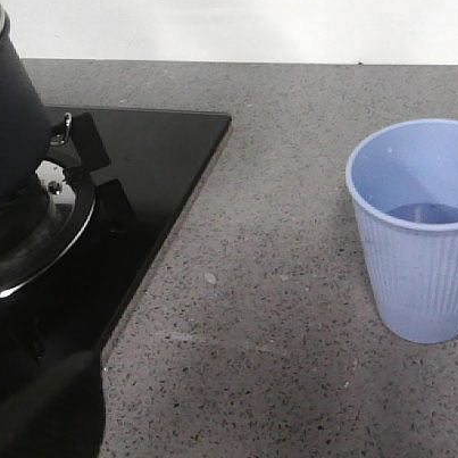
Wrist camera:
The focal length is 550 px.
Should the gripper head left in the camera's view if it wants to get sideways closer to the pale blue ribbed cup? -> No.
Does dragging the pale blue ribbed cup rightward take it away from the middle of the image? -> Yes.
